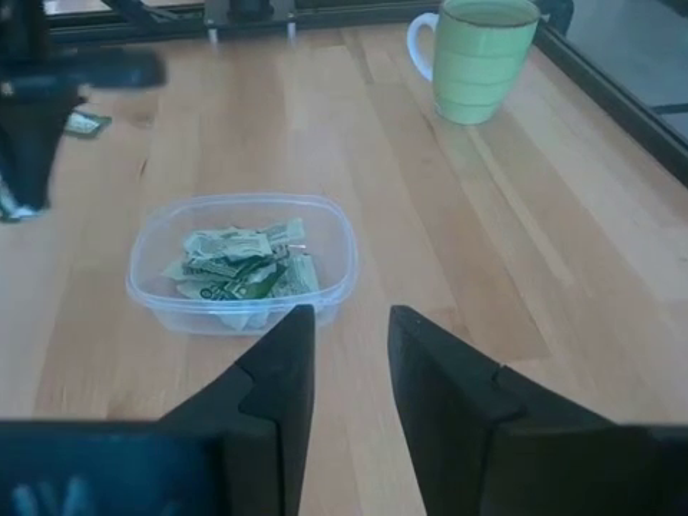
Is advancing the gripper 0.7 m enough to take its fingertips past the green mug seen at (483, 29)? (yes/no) yes
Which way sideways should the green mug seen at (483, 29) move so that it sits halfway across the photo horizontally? left
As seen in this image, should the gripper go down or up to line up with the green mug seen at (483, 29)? up
